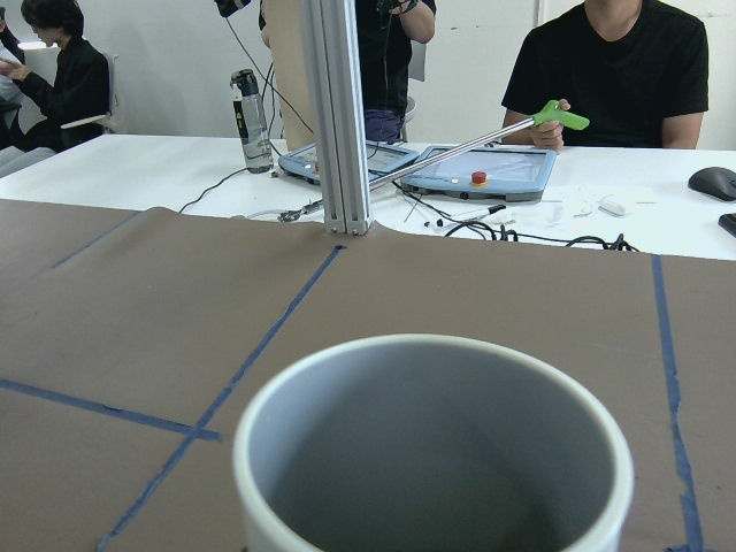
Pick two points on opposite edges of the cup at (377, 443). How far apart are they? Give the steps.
True size: about 8.7 cm
Endpoints: (235, 443), (626, 443)
Size in the image = 626 - 235 = 391 px
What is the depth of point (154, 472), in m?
0.442
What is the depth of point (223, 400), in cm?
50.8
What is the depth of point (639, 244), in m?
0.877
